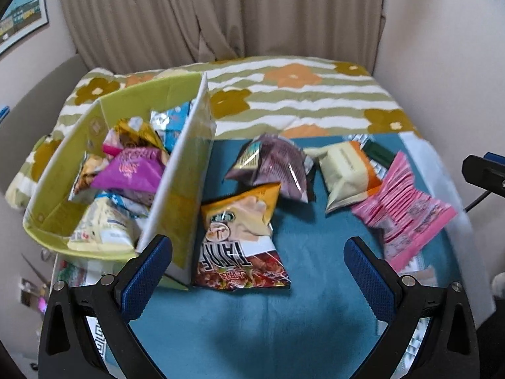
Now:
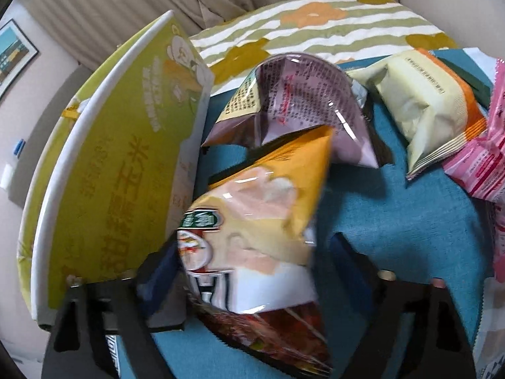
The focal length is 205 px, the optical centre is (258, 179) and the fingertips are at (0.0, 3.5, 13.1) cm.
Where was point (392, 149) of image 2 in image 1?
[317, 196]
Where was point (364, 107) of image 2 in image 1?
[309, 173]
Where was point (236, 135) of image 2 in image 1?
[243, 177]
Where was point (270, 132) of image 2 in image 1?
[258, 179]
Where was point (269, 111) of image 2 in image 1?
[260, 168]
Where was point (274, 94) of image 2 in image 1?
[265, 160]
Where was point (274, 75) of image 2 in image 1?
[267, 150]
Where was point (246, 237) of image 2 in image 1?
[245, 225]
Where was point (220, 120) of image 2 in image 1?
[236, 167]
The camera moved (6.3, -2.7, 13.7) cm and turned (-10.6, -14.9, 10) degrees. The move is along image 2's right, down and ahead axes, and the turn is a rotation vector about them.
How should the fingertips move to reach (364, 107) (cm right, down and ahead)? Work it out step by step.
Match in image 1: (309, 173)
Lens distortion: too large to triangulate
Estimated depth: about 16.4 cm
Right of the camera: about 9.9 cm
Down from the camera: about -6.7 cm
Offset = (right, down, depth) - fingertips = (9.9, -6.7, 16.4) - (0.0, 3.5, 13.1) = (9.9, -10.2, 3.3) cm
If I closed now, would that point be between the fingertips? no
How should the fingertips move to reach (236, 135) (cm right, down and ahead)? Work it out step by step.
Match in image 1: (243, 177)
Lens distortion: small
With the camera's turn undone = (243, 177) rotated by (10.6, 14.9, -10) degrees = (293, 136)
Parallax in x = 293 - 236 = 57 px
Pixels from centre = 293 - 258 = 35 px
Depth = (focal length * move right - pixels from centre * move ahead) / parallax = (205 * 6.3 - 35 * 13.7) / 57 = (1291.5 - 479.5) / 57 = 812 / 57 = 14.2 cm
Right of the camera = (x - centre x) * depth / focal length = (236 - 258) * 14.2 / 205 = -1.5 cm
Down from the camera = (y - centre y) * depth / focal length = (135 - 179) * 14.2 / 205 = -3.0 cm
Offset = (right, down, depth) - fingertips = (-1.5, -3.0, 14.2) - (0.0, 3.5, 13.1) = (-1.5, -6.5, 1.1) cm
If I closed now, would that point be between the fingertips? no
